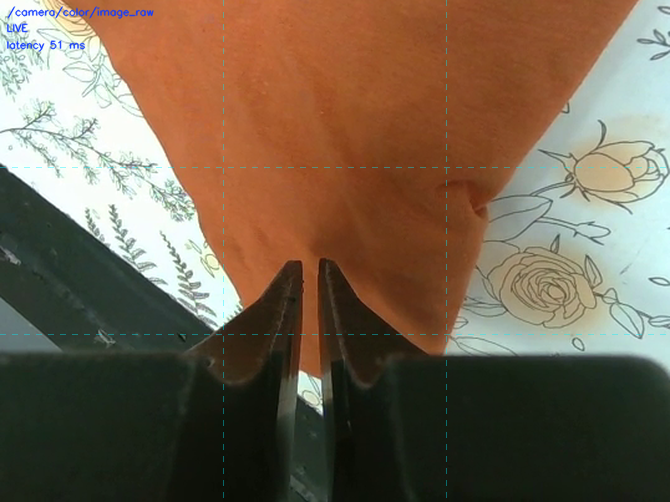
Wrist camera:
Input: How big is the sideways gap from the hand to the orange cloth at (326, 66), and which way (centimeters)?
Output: Right by 0.5 cm.
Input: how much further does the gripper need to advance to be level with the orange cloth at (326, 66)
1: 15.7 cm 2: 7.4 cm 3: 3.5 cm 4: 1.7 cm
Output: 3: 3.5 cm
